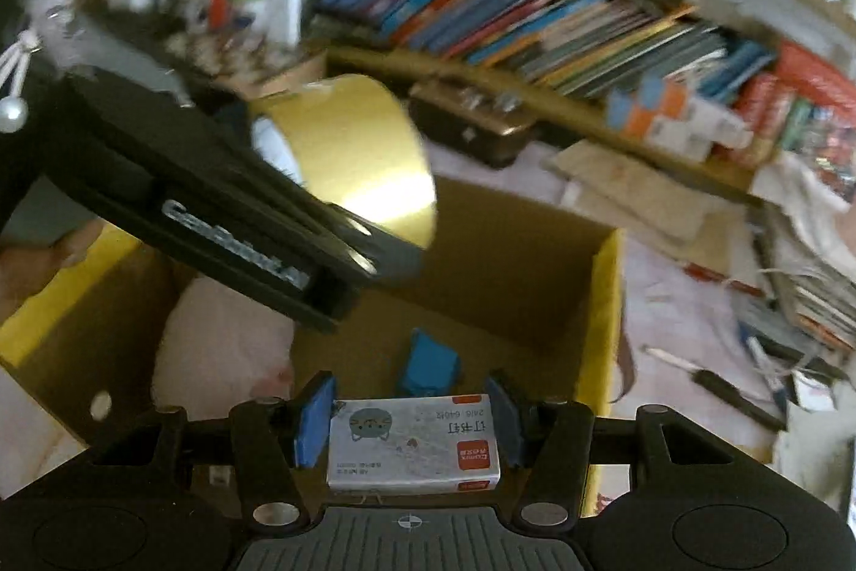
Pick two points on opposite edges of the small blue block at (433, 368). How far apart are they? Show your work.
True span ≈ 3.3 cm
Endpoints: (405, 360), (458, 376)
Span in pixels = √((458 - 405)² + (376 - 360)²) = 55 px
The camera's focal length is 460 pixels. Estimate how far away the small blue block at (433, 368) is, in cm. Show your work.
Distance = focal length × true span / span in pixels = 460 × 3.3 / 55 = 27.6 cm
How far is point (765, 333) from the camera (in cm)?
34.4
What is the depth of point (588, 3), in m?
0.478
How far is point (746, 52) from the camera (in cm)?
43.6
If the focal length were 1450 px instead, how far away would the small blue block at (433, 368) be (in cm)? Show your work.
Distance = focal length × true span / span in pixels = 1450 × 3.3 / 55 = 87.0 cm
